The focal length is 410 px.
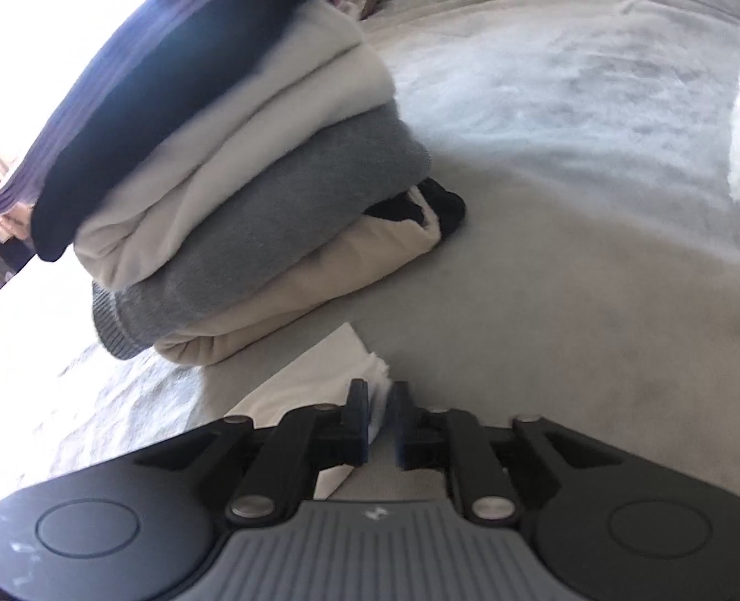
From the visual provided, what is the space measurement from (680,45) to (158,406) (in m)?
0.465

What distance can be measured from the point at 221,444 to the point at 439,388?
104 millimetres

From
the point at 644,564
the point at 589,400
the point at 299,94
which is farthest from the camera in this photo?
the point at 299,94

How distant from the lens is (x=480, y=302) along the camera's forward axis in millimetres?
178

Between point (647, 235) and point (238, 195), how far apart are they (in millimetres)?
183

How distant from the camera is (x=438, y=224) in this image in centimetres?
20.6

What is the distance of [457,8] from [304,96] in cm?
43.7

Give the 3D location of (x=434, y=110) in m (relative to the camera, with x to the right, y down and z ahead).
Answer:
(0.052, -0.152, 0.300)

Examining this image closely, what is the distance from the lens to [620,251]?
154 millimetres

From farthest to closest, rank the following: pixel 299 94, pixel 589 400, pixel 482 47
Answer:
pixel 482 47, pixel 299 94, pixel 589 400

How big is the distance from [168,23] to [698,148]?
25.3 centimetres

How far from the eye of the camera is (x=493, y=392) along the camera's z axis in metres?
0.150

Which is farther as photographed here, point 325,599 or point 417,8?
point 417,8

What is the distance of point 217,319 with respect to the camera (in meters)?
0.215

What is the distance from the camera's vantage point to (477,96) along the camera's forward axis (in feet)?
0.929

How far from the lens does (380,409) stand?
0.157 meters

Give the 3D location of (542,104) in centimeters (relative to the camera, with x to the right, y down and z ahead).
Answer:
(11.8, -13.4, 24.0)

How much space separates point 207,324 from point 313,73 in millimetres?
144

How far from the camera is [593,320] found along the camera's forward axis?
0.145 meters

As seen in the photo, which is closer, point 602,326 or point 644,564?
point 644,564

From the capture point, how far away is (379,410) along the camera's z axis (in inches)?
6.18

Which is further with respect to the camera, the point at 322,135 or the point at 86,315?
the point at 86,315

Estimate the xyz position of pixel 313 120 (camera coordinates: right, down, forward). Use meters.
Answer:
(-0.023, -0.073, 0.155)
